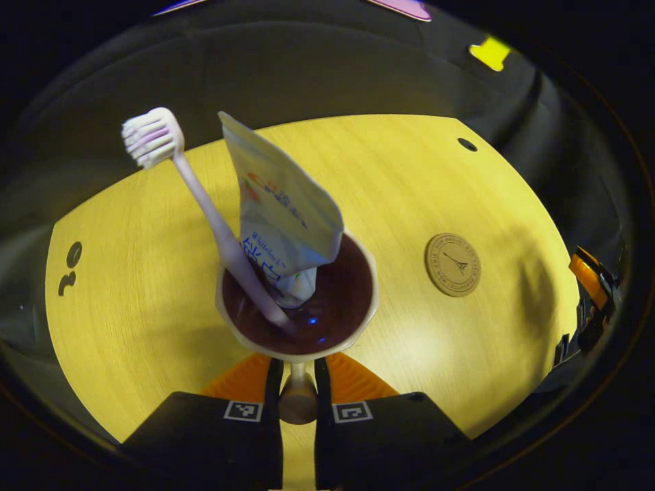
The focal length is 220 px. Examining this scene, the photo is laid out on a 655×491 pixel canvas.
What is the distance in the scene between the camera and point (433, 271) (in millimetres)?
240

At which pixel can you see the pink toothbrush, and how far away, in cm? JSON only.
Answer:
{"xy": [228, 245], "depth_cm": 8.2}

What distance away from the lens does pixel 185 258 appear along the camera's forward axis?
0.210m

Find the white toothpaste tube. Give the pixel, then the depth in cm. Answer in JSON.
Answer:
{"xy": [281, 211], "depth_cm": 6.6}

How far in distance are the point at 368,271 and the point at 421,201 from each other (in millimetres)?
240

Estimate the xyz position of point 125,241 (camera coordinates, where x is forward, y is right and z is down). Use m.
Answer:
(0.204, -0.273, -0.009)

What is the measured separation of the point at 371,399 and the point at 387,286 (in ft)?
0.554

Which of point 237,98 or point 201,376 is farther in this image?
point 237,98

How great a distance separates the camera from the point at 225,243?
0.081 meters

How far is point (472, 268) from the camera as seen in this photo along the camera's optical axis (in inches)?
9.81

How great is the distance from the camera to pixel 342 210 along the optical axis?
0.860 ft

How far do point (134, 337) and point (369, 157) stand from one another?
0.429 meters

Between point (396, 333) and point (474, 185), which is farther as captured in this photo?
point (474, 185)

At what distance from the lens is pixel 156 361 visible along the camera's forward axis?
0.150 m

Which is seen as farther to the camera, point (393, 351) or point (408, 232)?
point (408, 232)

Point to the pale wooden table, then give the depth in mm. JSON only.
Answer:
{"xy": [138, 273], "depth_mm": 191}

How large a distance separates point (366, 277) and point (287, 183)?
60mm

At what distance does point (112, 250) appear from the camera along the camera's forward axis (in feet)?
0.635

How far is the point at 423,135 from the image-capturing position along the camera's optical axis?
0.380m

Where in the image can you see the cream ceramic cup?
(338, 305)

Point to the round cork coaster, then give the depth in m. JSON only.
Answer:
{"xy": [452, 264], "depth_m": 0.247}

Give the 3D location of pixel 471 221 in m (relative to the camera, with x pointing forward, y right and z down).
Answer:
(0.287, 0.226, -0.042)
